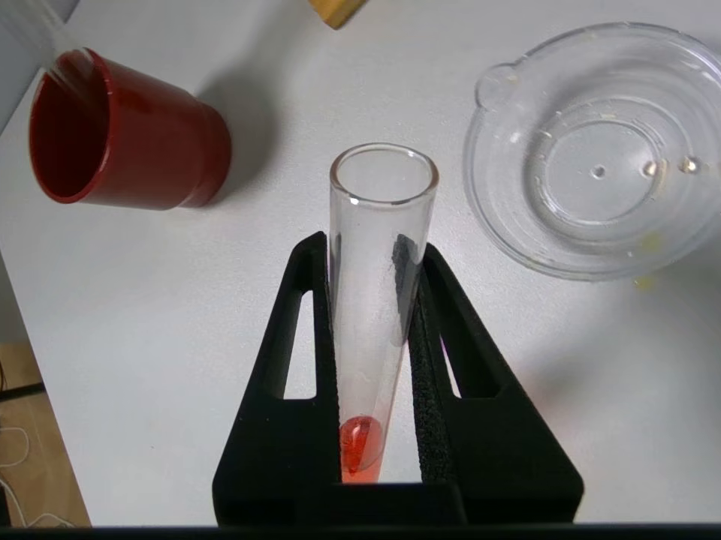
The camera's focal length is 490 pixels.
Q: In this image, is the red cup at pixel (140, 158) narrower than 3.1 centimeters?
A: No
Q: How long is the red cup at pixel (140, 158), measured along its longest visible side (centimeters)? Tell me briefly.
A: Tip to tip, the red cup at pixel (140, 158) measures about 11.4 centimeters.
